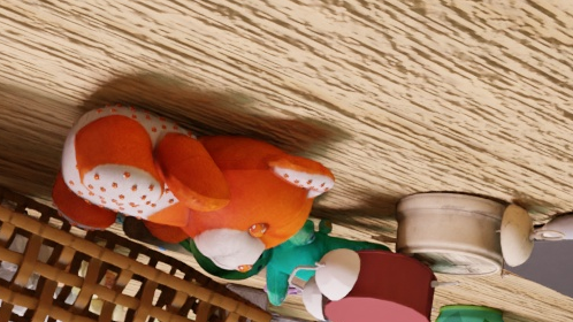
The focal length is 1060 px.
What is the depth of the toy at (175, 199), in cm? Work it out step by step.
Edges: (62, 146), (306, 221)
True span ≈ 17.0 cm
Apparent span = √((306 - 62)² + (221 - 146)²) = 255 px
Depth = focal length · true span / apparent span = 1060 · 17.0 / 255 = 70.7 cm
